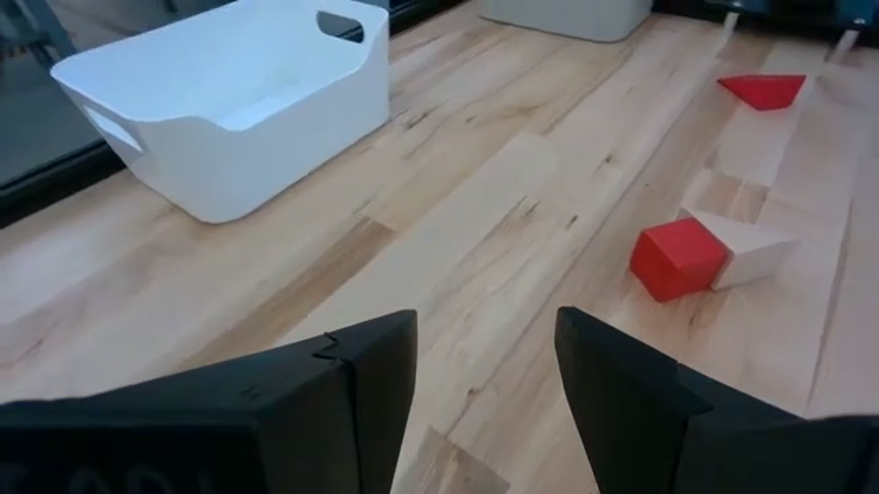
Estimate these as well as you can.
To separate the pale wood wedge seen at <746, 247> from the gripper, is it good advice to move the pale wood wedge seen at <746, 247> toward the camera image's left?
No.
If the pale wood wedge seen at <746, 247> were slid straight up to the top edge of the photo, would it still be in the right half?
Yes.
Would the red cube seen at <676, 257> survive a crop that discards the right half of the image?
No.
